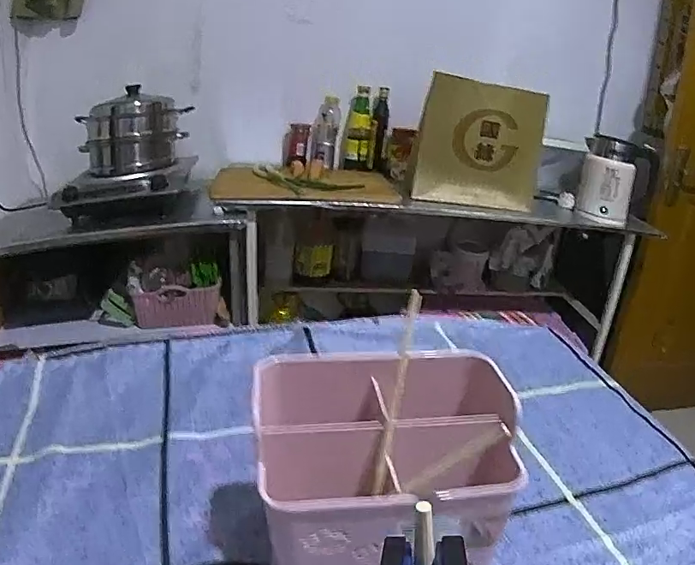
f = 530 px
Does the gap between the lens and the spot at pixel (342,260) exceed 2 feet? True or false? true
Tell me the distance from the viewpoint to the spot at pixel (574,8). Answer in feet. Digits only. 5
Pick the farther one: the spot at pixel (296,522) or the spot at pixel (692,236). spot at pixel (692,236)
